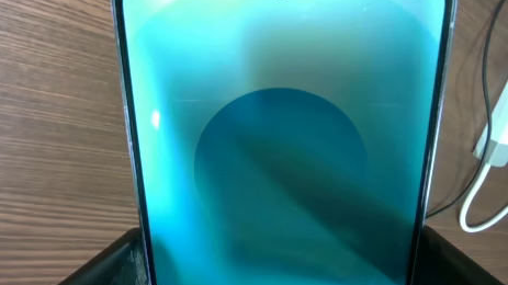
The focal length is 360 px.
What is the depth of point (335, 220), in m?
0.09
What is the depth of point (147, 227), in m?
0.09
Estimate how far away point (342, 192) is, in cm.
8.6
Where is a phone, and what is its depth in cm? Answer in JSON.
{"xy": [283, 49], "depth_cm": 7.6}
